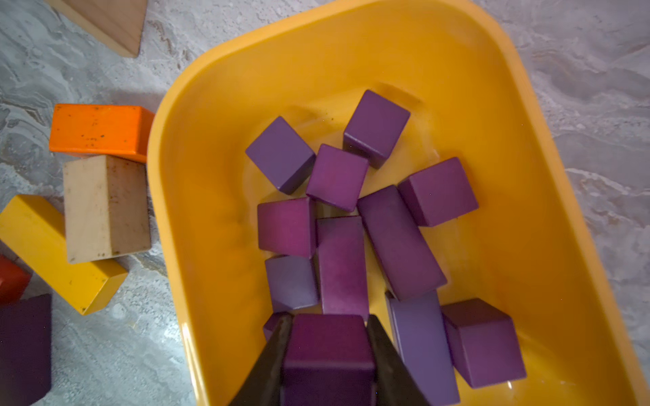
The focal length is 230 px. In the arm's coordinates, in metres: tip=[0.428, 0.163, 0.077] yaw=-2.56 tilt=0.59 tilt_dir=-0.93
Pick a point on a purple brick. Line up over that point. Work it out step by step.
Purple brick: pixel (414, 275)
Spot straight below the gripper: (326, 329)
Gap right in the image ≈ 0.047 m
Gap up in the image ≈ 0.016 m
Image right, in the arm's axes = (cos(yaw), sin(yaw)) = (cos(-2.56), sin(-2.56)) = (-0.836, -0.549)
Image up, in the arm's axes = (-sin(yaw), cos(yaw)) = (0.549, -0.836)
Move = gap right × image right + gap up × image up = 0.047 × (-0.836, -0.549) + 0.016 × (0.549, -0.836) = (-0.031, -0.039) m
New position = tip + move = (0.428, 0.163) + (-0.031, -0.039) = (0.397, 0.124) m
Distance to move = √((-0.031)² + (-0.039)²) = 0.050 m
Lined up already (within 0.02 m)? 0.050 ≥ 0.02, so no
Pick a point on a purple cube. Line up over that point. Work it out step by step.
Purple cube: pixel (481, 336)
Spot straight below the gripper: (326, 329)
Gap right in the image ≈ 0.079 m
Gap up in the image ≈ -0.013 m
Image right, in the arm's axes = (cos(yaw), sin(yaw)) = (cos(-2.56), sin(-2.56)) = (-0.836, -0.549)
Image up, in the arm's axes = (-sin(yaw), cos(yaw)) = (0.549, -0.836)
Move = gap right × image right + gap up × image up = 0.079 × (-0.836, -0.549) + (-0.013) × (0.549, -0.836) = (-0.073, -0.033) m
New position = tip + move = (0.428, 0.163) + (-0.073, -0.033) = (0.355, 0.130) m
Distance to move = √((-0.073)² + (-0.033)²) = 0.080 m
Lined up already (within 0.02 m)? 0.080 ≥ 0.02, so no
